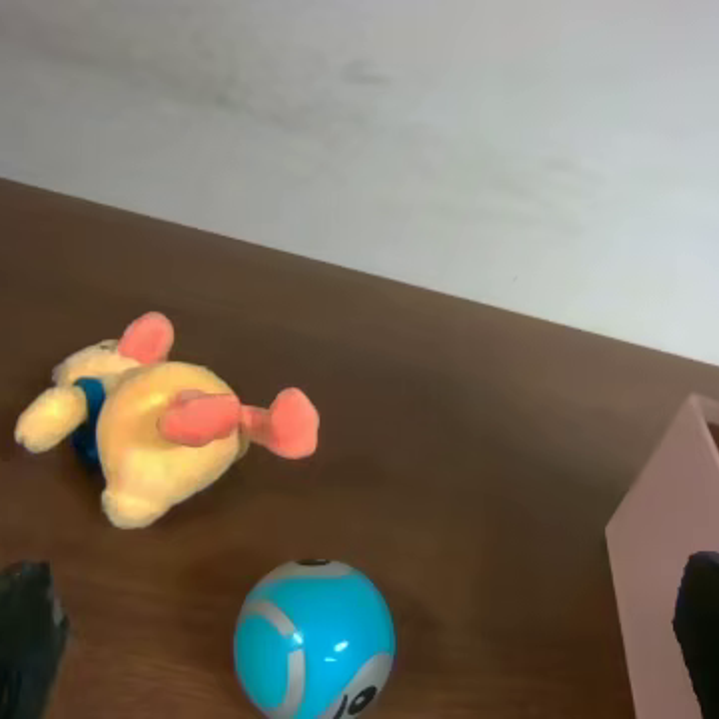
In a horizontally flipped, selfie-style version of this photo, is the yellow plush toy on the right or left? right
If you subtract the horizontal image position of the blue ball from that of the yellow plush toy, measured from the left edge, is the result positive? no
